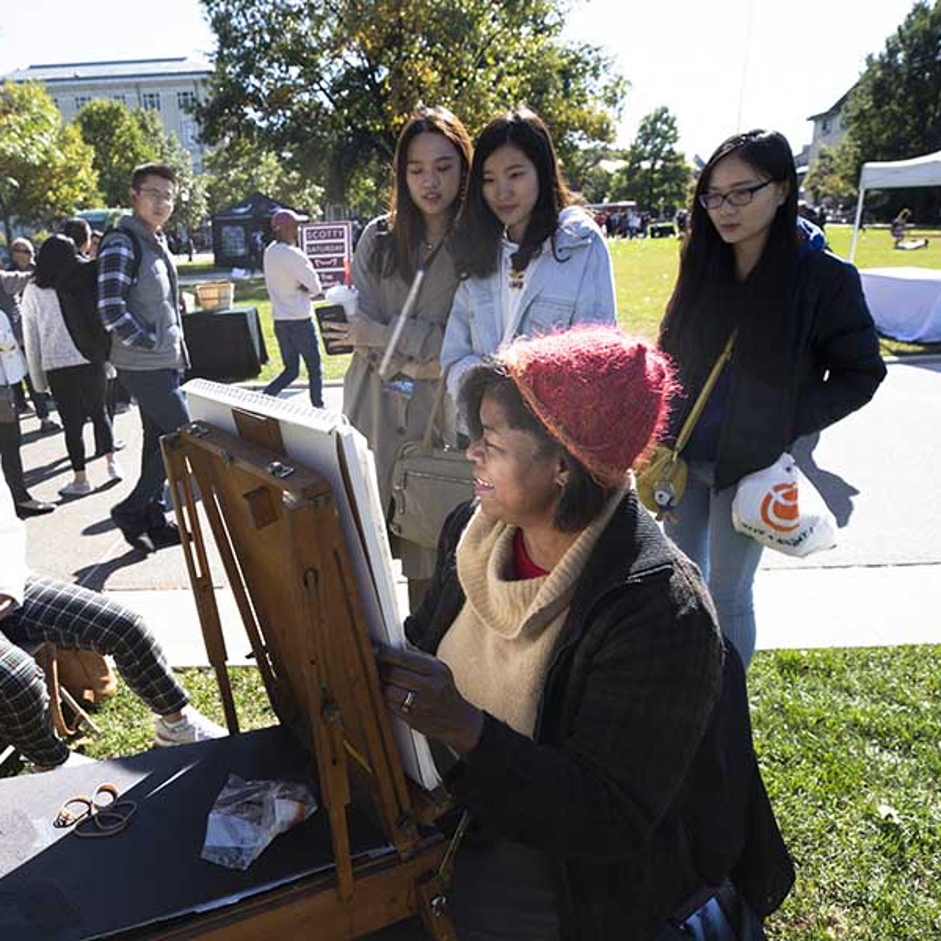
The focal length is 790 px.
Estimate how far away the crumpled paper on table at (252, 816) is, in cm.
144.1
